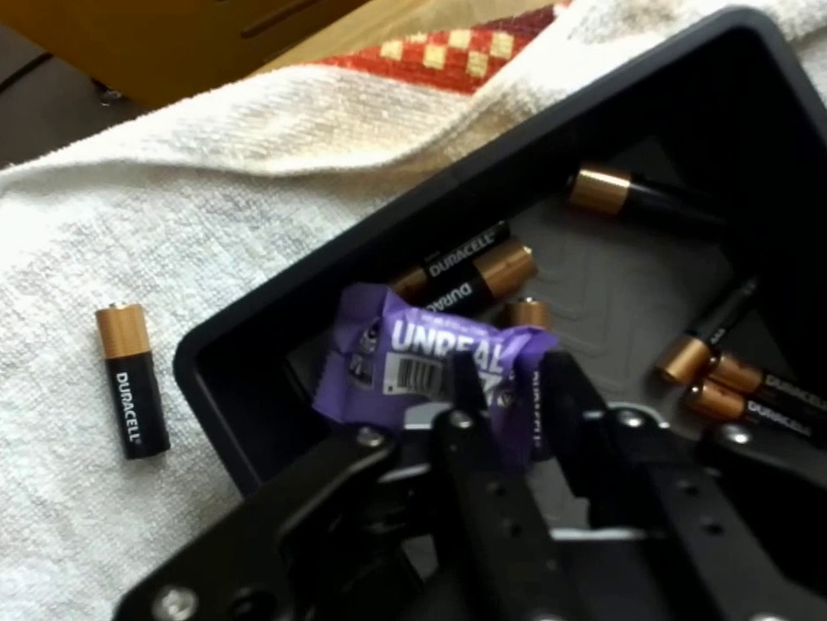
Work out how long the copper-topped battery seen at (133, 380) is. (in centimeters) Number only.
4.7
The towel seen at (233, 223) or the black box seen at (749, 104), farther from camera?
towel
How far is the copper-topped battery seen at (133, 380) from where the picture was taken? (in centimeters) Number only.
19.5
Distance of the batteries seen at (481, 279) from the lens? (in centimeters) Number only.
18.7
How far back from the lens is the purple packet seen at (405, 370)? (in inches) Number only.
6.6
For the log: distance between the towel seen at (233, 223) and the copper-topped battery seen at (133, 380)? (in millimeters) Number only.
58
